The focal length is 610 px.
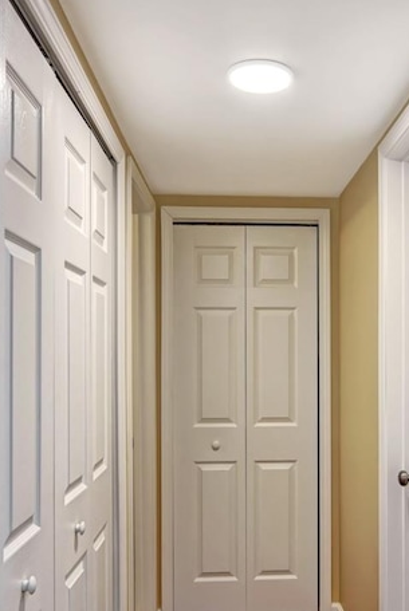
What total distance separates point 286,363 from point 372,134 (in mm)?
1392

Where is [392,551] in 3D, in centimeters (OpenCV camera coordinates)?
(71, 93, 220)

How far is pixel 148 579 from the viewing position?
10.1 feet

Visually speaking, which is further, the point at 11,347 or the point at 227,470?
the point at 227,470

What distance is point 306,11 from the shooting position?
1.51 meters

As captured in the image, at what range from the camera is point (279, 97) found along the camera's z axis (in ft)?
6.60

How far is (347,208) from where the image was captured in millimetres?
3056

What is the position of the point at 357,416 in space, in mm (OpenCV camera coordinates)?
(722, 523, 2792)

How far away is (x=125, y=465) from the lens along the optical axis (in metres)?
2.30

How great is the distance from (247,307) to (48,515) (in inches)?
80.7

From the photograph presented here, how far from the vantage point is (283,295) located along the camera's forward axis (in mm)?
3339

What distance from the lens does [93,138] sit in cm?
199

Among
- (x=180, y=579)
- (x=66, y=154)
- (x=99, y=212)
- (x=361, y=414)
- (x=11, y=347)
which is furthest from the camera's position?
(x=180, y=579)

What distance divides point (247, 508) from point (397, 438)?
133 cm

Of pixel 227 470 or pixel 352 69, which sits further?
pixel 227 470

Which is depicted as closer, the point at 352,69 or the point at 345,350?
the point at 352,69

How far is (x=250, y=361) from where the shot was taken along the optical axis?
10.9 feet

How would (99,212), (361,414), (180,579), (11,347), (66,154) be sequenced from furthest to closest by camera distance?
(180,579) > (361,414) > (99,212) > (66,154) > (11,347)

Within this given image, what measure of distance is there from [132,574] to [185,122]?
1871 mm

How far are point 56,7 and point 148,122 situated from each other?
780 mm

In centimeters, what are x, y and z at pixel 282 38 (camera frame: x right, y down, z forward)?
(21, -69, 165)

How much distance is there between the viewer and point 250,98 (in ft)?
6.65

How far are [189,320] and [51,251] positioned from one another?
1878 millimetres
